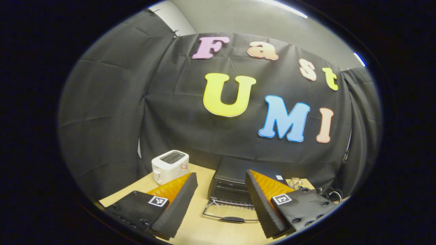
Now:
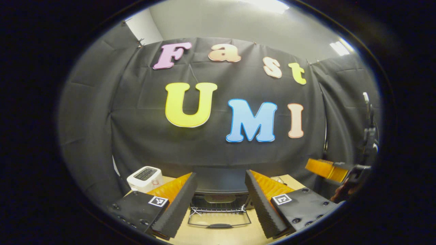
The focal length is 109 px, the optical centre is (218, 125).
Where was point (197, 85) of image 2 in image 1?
[236, 78]
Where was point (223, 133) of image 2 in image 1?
[256, 127]
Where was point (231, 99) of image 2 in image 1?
[268, 95]
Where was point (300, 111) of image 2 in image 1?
[330, 116]
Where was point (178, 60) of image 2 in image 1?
[217, 53]
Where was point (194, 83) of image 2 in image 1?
[233, 76]
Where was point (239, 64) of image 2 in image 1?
[276, 62]
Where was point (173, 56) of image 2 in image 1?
[212, 48]
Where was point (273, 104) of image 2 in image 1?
[307, 105]
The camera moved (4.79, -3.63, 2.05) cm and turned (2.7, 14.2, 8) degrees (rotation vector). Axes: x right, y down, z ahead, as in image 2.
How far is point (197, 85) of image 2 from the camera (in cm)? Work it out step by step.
In image 1: (236, 78)
Lens distortion: too large to triangulate
Estimated depth ~ 65.6 cm
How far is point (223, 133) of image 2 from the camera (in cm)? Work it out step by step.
In image 1: (256, 127)
Lens distortion: small
Corrected for the turn = (256, 127) rotated by (-2.7, -14.2, -8) degrees = (228, 129)
Disparity in x = 228 - 223 = 5 px, too small to triangulate
Estimated depth ~ 69.7 cm
